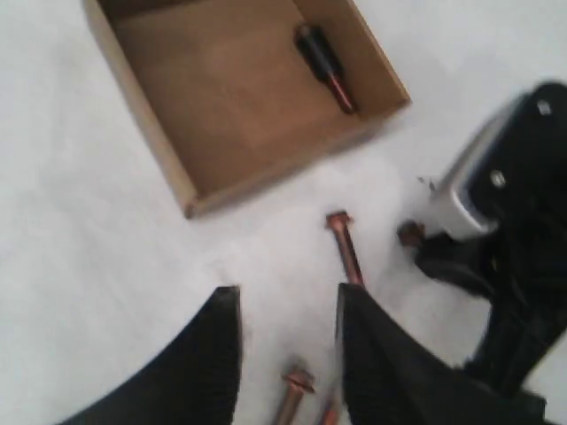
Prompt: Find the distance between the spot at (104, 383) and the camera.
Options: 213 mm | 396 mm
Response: 213 mm

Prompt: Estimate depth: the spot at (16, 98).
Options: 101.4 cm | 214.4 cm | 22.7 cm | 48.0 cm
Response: 22.7 cm

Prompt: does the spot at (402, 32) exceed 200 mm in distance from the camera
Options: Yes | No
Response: Yes

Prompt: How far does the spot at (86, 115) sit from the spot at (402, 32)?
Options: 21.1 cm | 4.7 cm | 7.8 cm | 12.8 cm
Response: 21.1 cm

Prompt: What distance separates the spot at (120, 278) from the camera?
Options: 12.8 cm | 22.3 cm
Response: 22.3 cm

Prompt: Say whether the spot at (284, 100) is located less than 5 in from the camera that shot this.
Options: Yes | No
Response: No

